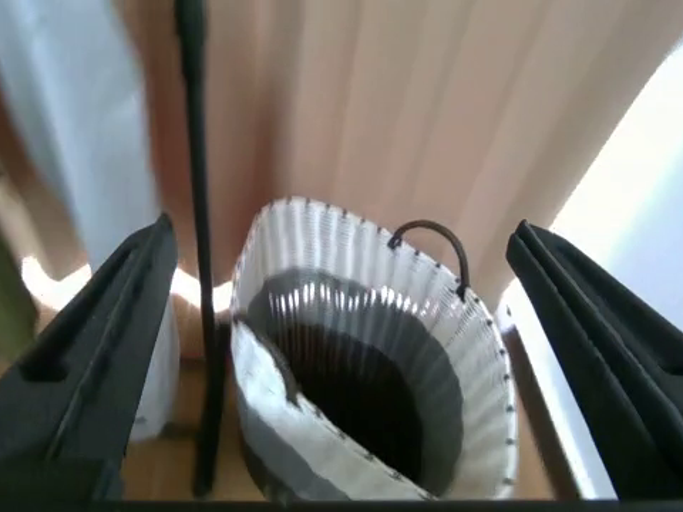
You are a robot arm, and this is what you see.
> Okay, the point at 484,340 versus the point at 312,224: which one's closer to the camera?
Of the two, the point at 484,340 and the point at 312,224, the one nearest the camera is the point at 484,340.
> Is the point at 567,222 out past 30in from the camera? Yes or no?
yes
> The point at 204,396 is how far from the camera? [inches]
From the lens, the point at 204,396 is about 36.3in away.
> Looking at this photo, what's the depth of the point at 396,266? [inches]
In this image, the depth of the point at 396,266 is roughly 31.5in.
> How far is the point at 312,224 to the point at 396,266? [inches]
From the point at 312,224 to the point at 396,266 it is 6.6in.
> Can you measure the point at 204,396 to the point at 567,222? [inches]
The distance from the point at 204,396 to the point at 567,222 is 32.3in.
